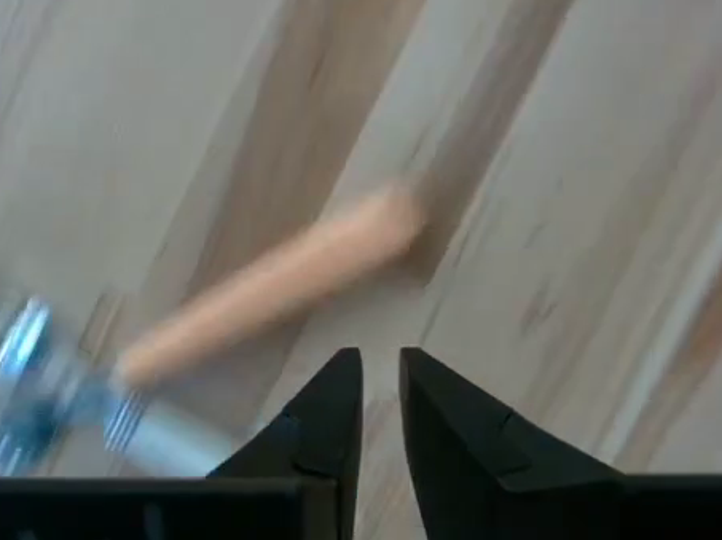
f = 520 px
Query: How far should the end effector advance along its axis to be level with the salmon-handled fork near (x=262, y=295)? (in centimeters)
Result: 6.1
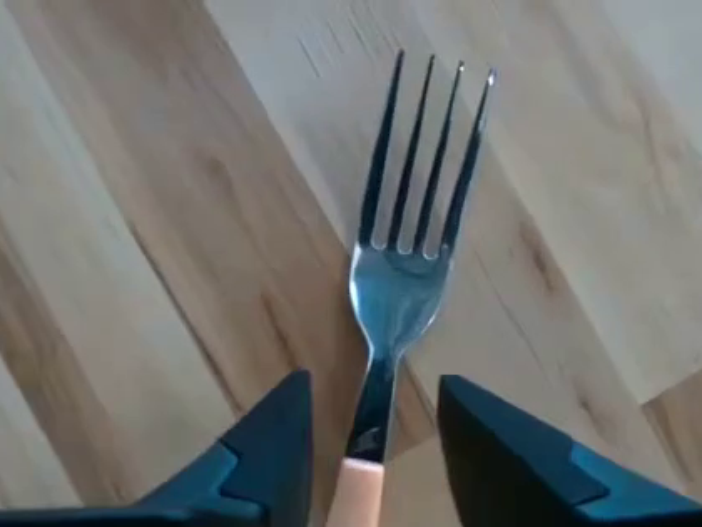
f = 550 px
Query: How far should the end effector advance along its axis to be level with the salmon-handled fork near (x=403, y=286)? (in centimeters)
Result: 2.7
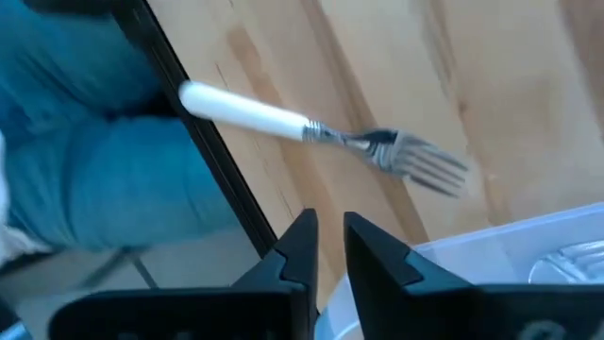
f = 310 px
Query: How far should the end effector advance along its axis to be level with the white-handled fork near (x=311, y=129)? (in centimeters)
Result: 7.6
